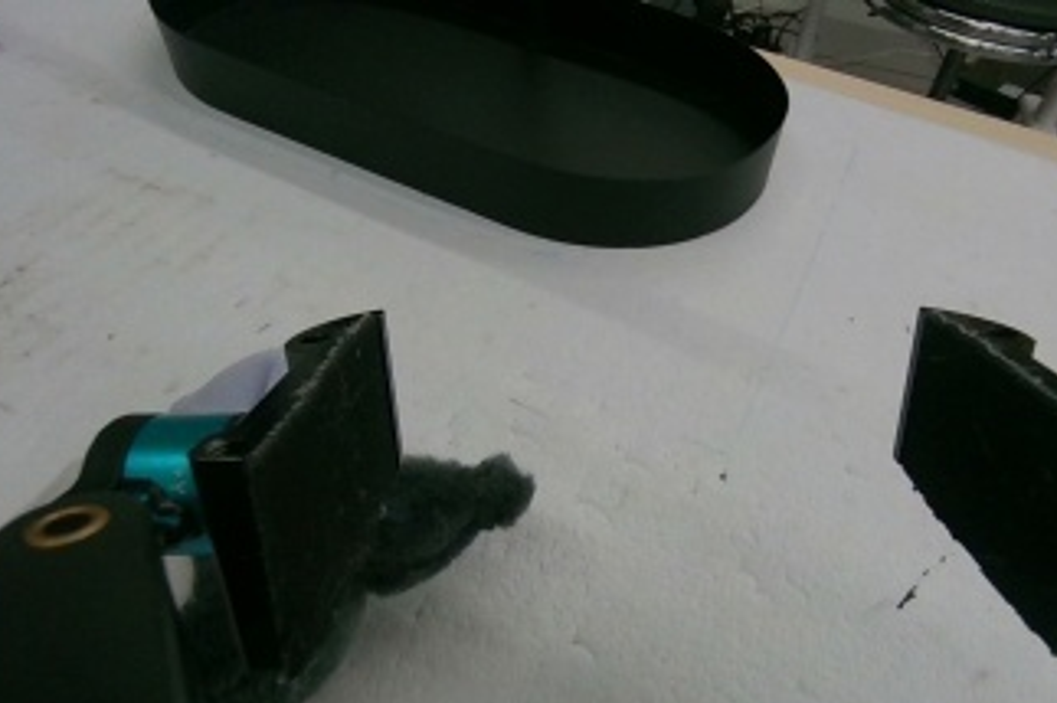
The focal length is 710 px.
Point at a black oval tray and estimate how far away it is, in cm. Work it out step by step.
Location: (574, 116)
Endpoints: (253, 122), (780, 122)
Apparent span = 780 - 253 = 527 px
Real span ≈ 22.2 cm
Depth = focal length × real span / apparent span = 710 × 22.2 / 527 = 29.9 cm
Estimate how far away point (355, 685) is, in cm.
15.5
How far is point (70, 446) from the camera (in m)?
0.189
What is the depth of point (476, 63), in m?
0.351
